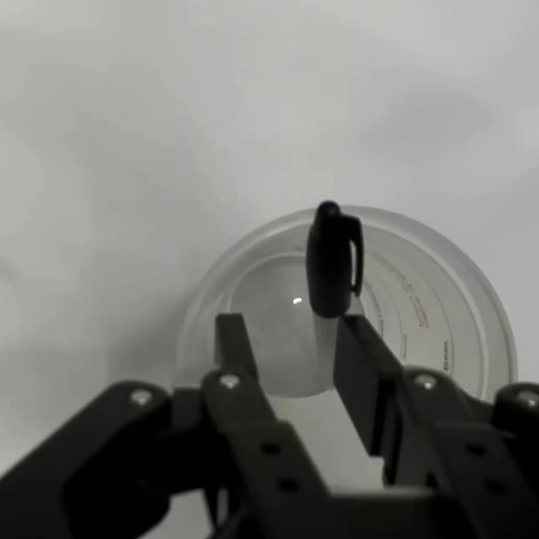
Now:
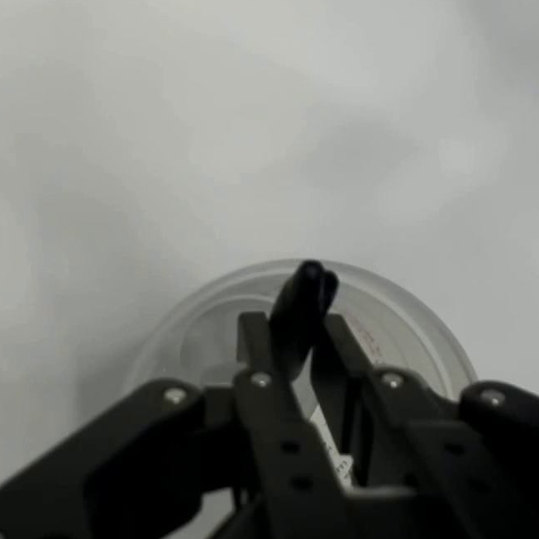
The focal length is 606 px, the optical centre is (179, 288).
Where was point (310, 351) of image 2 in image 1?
moved
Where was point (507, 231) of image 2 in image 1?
out of view
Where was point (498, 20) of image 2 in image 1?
out of view
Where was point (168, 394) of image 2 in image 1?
on the gripper
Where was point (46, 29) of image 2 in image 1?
out of view
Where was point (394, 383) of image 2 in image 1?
on the gripper
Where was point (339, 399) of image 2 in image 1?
on the gripper
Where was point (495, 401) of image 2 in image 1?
on the gripper
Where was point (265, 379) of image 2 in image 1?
on the gripper
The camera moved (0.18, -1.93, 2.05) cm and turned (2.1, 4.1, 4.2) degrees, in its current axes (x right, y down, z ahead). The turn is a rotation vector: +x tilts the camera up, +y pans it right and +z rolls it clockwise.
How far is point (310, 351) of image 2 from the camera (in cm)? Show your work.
Same point in image 1: it moved, so can't triangulate
Depth by eye ≈ 16.4 cm
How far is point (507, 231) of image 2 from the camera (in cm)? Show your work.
Same point in image 1: out of view, so can't triangulate
Depth by eye ≈ 26.4 cm
